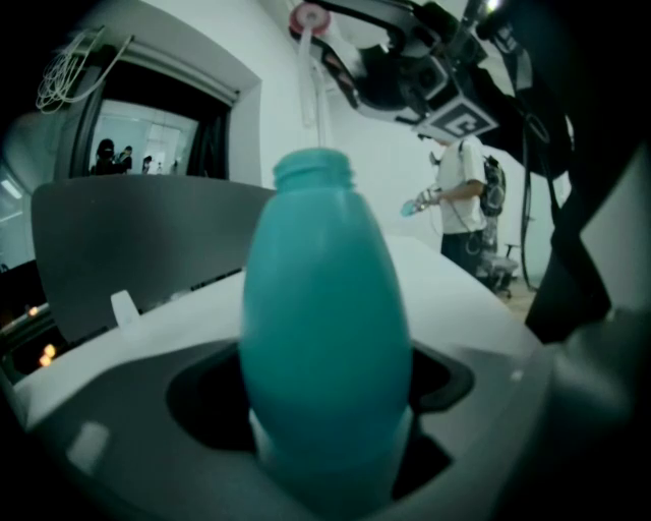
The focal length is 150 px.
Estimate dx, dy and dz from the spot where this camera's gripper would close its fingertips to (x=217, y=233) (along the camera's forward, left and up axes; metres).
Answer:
(0.209, 0.273, 0.121)

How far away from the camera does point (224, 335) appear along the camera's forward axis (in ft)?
0.513

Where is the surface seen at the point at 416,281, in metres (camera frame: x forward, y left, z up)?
(0.282, -0.180, -0.040)

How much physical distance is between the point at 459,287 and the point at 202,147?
131.1 cm

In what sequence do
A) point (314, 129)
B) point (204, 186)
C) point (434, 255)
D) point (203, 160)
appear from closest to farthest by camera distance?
point (204, 186)
point (434, 255)
point (203, 160)
point (314, 129)

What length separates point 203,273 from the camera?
0.292 m

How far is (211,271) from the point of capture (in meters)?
0.310

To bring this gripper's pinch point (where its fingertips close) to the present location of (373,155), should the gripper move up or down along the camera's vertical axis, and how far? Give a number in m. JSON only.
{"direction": "up", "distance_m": 1.379}

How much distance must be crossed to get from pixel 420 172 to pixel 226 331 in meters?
2.213

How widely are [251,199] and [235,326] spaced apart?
0.375m

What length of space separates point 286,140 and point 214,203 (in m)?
0.888

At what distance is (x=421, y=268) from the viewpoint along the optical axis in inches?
13.91

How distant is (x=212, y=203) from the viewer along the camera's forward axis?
0.973 ft

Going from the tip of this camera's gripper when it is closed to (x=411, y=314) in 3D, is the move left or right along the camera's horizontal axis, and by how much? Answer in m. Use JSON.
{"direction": "right", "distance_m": 0.104}

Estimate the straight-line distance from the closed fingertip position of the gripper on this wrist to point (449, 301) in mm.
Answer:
203

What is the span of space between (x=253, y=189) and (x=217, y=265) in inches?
9.80

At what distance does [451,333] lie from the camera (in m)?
0.138

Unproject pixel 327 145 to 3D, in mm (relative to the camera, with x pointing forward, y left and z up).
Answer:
(1533, 4, 1362)

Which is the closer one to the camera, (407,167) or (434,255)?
(434,255)

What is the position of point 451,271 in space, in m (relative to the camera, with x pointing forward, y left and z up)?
(0.316, -0.304, -0.024)

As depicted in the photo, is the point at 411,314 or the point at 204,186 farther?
the point at 204,186

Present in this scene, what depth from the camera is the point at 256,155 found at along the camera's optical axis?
0.655 m

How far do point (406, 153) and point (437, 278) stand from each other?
1.983 m

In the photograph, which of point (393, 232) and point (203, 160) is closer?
point (203, 160)

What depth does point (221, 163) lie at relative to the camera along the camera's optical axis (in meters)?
0.695

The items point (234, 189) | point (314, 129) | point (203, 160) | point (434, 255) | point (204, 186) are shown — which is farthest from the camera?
point (314, 129)

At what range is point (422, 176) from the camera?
155.1cm
